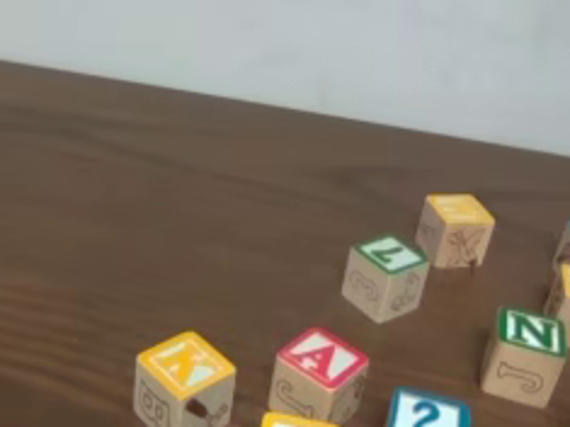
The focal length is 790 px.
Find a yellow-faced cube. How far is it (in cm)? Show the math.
Position in the image: (454, 231)
Edge pixels: (418, 231), (493, 231)
Span in the image = 493 − 418 = 75 px
Real span ≈ 4.1 cm
Distance = focal length × real span / span in the image = 790 × 4.1 / 75 = 43.2 cm
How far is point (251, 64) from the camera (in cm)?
61.7
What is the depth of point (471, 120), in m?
0.597
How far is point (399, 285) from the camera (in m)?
0.390
